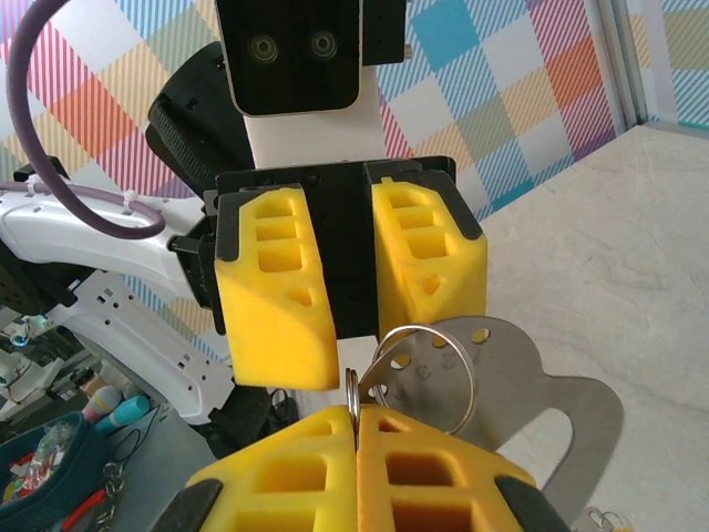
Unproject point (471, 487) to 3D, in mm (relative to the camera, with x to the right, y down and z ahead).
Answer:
(17, 31, 61)

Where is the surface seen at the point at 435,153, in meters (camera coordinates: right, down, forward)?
(0.151, -0.199, 0.760)

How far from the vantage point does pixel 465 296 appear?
103 mm

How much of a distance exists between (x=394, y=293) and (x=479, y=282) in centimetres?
2.1

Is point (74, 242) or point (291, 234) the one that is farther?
point (74, 242)

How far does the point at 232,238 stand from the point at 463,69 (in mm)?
706

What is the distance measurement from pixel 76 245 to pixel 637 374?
1.695 feet

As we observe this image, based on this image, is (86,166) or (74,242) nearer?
(74,242)

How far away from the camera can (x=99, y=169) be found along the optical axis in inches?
26.80

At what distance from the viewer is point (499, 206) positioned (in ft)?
2.72

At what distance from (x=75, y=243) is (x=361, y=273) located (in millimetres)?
273

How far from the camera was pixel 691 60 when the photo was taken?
24.73 inches

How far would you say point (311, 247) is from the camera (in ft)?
0.36

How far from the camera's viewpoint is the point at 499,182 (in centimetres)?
80.8

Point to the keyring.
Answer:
[428,378]

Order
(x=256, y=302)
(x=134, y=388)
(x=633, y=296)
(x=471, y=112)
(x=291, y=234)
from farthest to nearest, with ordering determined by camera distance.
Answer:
(x=134, y=388), (x=471, y=112), (x=633, y=296), (x=291, y=234), (x=256, y=302)

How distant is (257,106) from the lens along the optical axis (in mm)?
147

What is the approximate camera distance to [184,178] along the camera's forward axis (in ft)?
0.81
